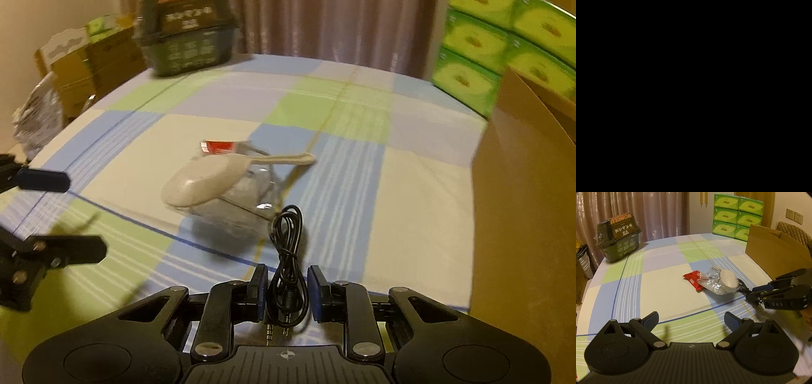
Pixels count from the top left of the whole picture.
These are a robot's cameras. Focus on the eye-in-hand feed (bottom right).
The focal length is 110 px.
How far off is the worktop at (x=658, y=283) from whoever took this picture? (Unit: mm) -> 267 millimeters
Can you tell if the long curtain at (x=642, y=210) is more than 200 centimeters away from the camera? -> No
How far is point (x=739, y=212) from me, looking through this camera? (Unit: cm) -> 43.3 centimeters
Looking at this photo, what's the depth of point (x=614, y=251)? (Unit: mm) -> 304 millimeters
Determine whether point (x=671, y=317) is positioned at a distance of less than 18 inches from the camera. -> Yes
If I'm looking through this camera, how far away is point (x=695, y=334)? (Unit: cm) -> 17.9 centimeters
